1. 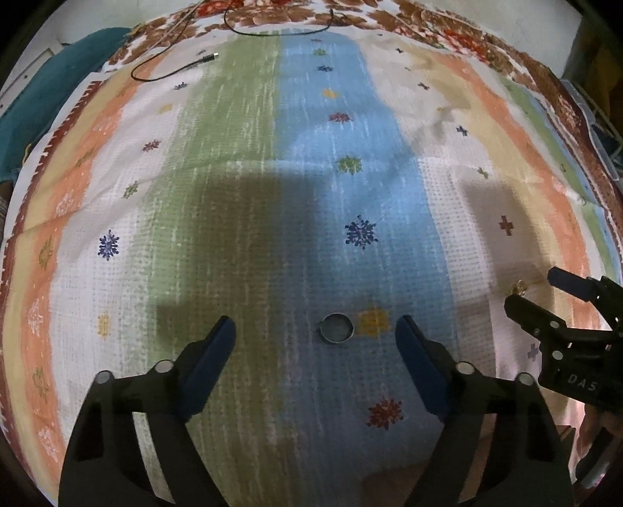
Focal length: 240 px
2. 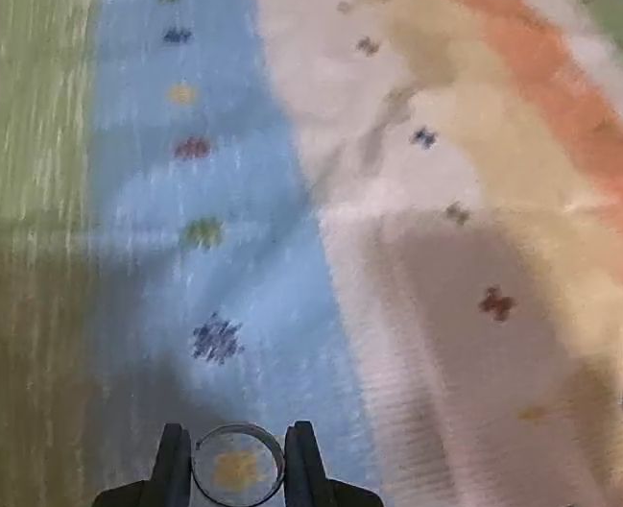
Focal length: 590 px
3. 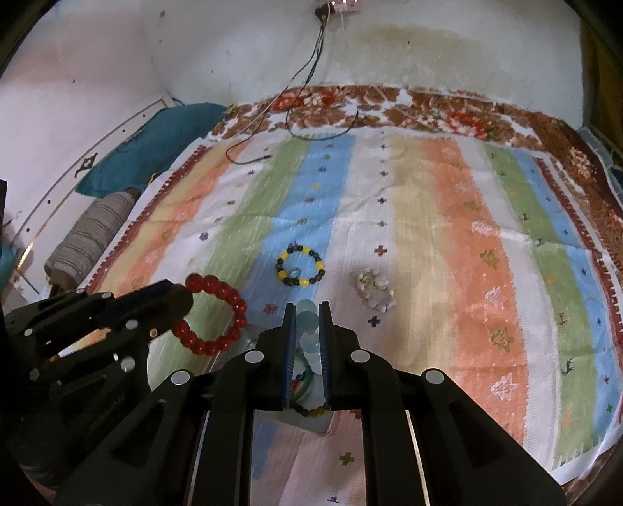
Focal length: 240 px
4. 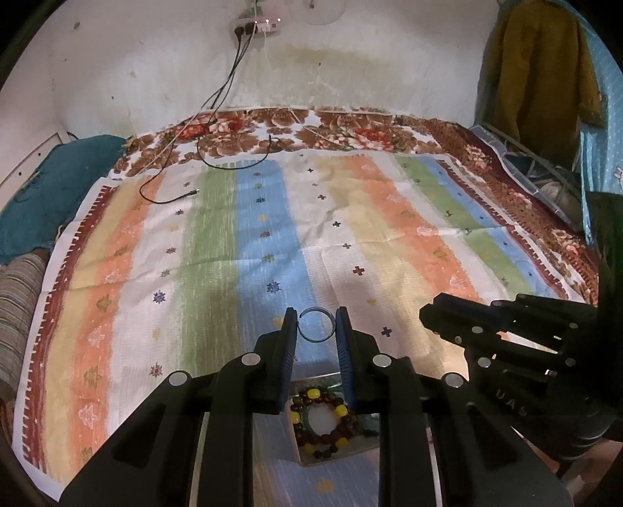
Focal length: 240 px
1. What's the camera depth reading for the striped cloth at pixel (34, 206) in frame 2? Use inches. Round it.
11
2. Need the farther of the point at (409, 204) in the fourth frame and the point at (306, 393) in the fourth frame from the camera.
point at (409, 204) in the fourth frame
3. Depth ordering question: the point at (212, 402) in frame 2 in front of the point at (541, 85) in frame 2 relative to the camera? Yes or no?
yes
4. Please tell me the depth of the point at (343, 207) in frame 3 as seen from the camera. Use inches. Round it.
17
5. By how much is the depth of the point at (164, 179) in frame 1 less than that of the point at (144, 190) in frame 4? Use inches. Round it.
14
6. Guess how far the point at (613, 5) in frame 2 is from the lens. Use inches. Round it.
24
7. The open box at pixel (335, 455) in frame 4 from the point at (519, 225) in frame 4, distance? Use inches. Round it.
32
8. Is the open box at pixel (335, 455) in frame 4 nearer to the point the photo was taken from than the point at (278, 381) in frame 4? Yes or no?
no
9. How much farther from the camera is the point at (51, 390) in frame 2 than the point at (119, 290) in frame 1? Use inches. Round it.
4
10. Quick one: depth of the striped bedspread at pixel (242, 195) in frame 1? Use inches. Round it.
6
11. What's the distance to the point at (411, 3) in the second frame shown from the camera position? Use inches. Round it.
18
